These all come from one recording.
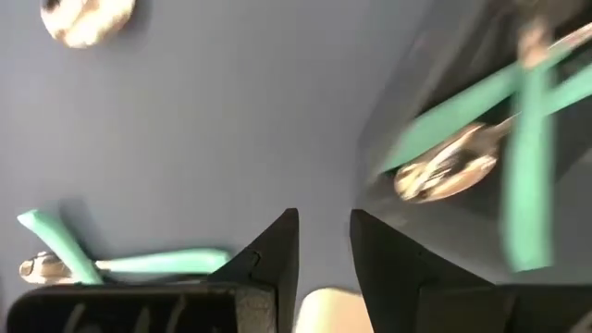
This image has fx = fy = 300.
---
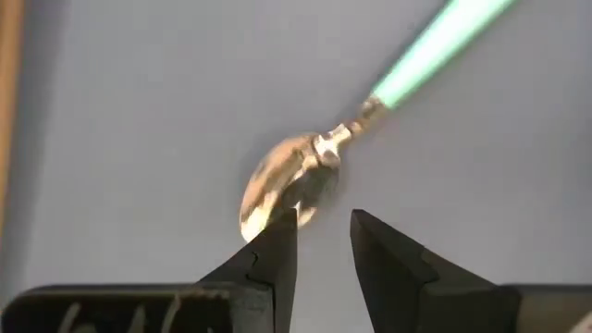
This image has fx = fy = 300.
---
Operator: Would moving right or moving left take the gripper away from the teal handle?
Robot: left
